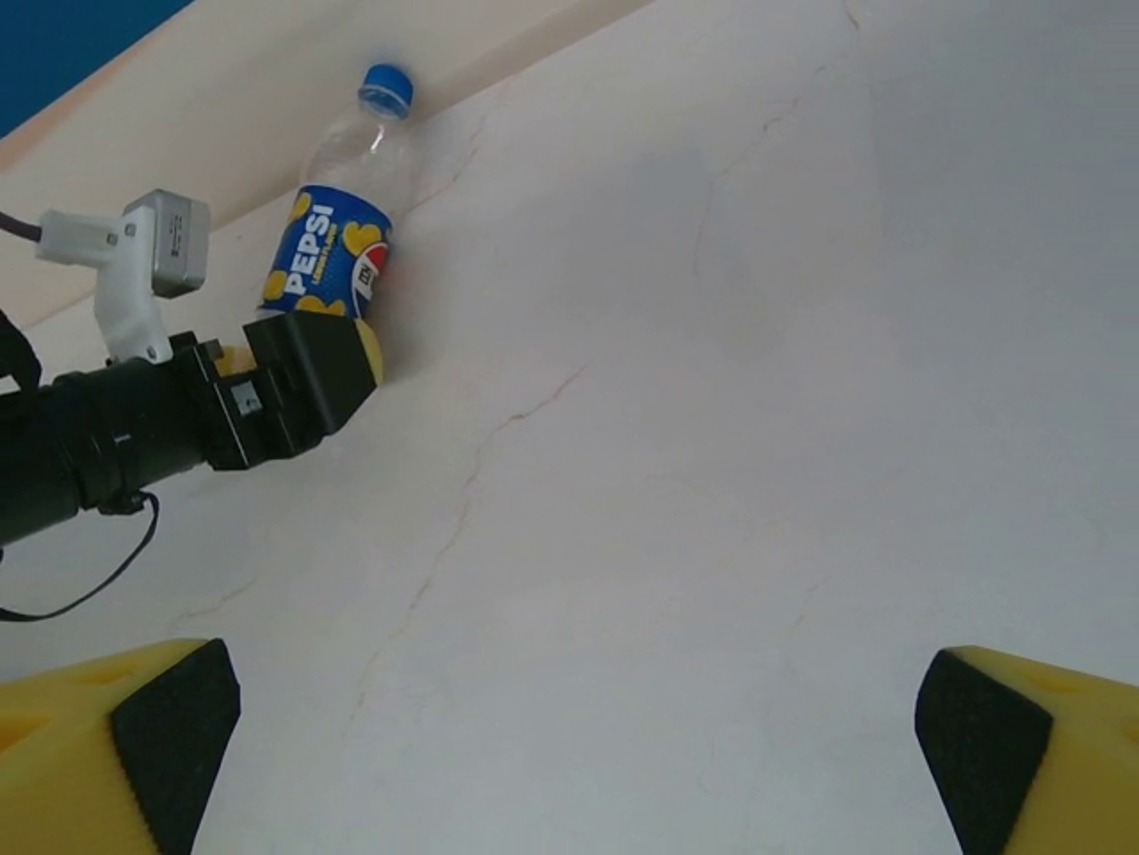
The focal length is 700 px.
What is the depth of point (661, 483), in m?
0.311
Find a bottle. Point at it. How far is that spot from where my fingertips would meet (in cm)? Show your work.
Where the fingertips would meet: at (575, 677), depth ≈ 9.4 cm
Bottle: at (358, 177), depth ≈ 40.7 cm
Ahead = object depth − fingertip depth = 40.7 − 9.4 = 31.3 cm
Right of the fingertips ≈ -12.3 cm
Down from the fingertips ≈ -18.0 cm
Total distance = √(ahead² + right² + down²) = √(31.3² + (-12.3)² + (-18.0)²) = 38.1 cm
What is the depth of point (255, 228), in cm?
50.8
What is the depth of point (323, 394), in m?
0.323
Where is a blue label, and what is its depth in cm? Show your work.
Pixel: (330, 262)
Edge pixels: (282, 242), (376, 275)
Size in the image = √((376 − 282)² + (275 − 242)²) = 100 px
Actual size ≈ 5.3 cm
Distance from the camera = focal length × actual size / size in the image = 700 × 5.3 / 100 = 37.1 cm
